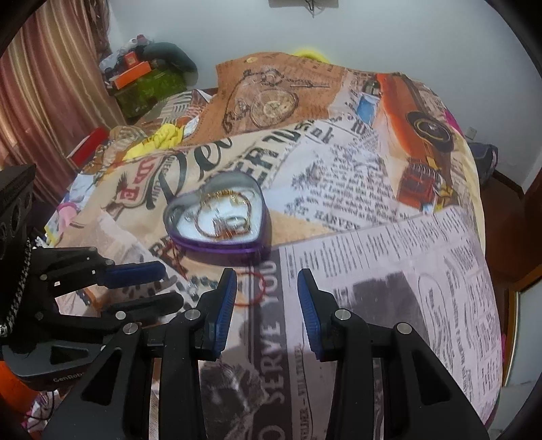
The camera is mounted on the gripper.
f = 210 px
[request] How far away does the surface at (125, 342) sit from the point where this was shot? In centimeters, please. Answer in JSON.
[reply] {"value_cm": 5.6}
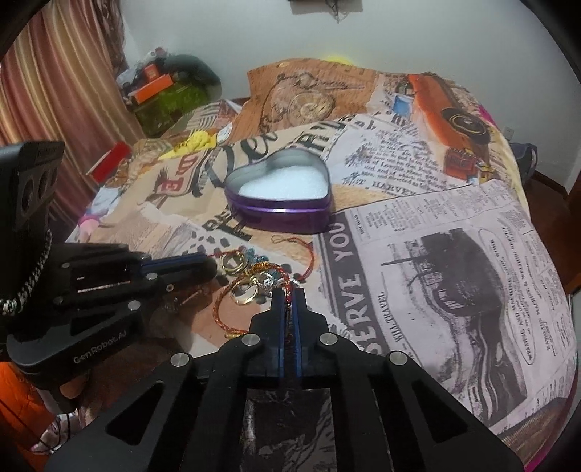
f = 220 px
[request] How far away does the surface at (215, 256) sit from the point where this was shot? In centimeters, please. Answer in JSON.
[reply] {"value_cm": 18.1}
